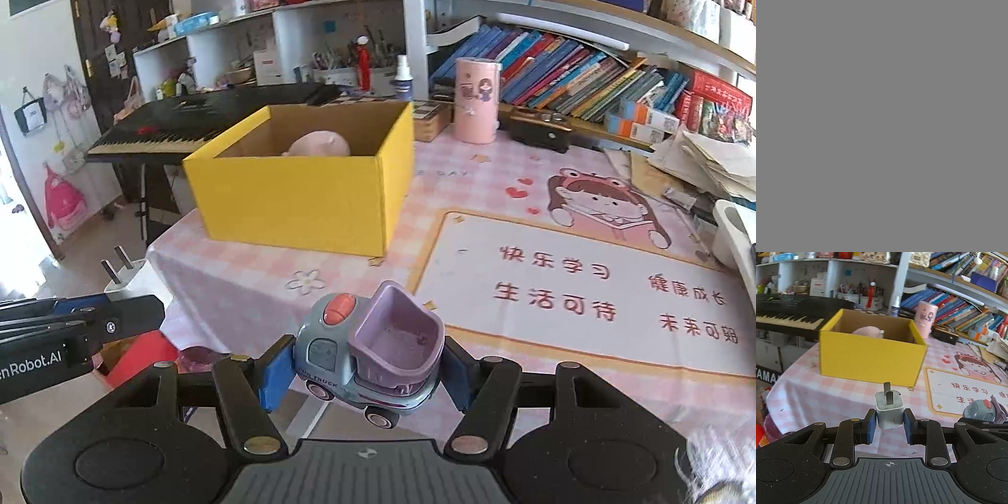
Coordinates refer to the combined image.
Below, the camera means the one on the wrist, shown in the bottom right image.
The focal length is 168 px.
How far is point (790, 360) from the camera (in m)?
1.10
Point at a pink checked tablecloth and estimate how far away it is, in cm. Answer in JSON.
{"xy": [818, 388], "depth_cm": 34.6}
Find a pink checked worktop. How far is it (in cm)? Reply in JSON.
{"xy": [836, 394], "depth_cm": 34.2}
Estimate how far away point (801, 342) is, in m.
1.03
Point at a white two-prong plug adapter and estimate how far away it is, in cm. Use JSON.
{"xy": [889, 411], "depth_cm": 12.9}
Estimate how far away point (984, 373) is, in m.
0.58
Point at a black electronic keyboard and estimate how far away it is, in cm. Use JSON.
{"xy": [771, 311], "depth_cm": 65.9}
